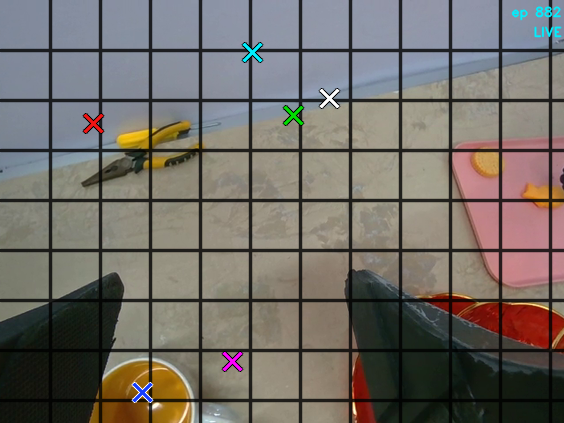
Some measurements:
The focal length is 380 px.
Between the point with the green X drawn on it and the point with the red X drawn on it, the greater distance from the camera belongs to the point with the green X drawn on it.
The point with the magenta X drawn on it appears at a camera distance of 427 mm.
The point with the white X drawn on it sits 588 mm from the camera.
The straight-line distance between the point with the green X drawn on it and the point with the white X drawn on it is 65 mm.
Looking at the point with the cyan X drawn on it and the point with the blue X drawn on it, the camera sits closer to the point with the blue X drawn on it.
